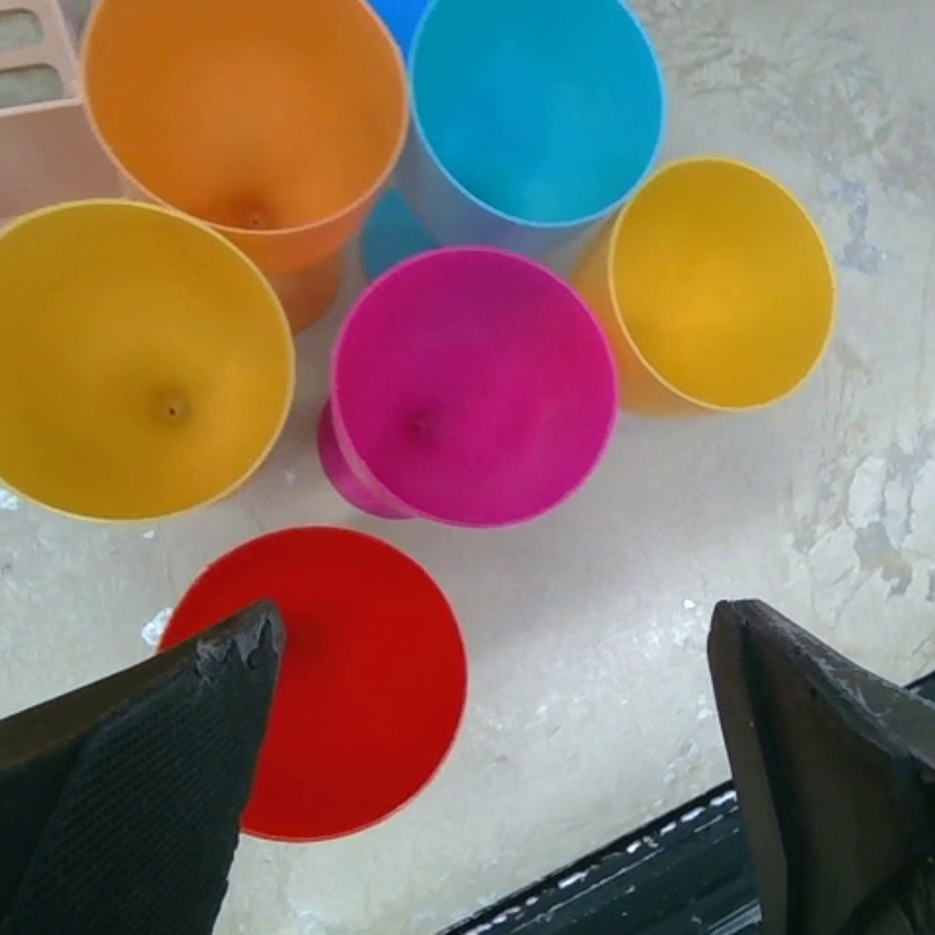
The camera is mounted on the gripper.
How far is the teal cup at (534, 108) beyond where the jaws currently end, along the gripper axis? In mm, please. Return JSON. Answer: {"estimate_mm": 231}
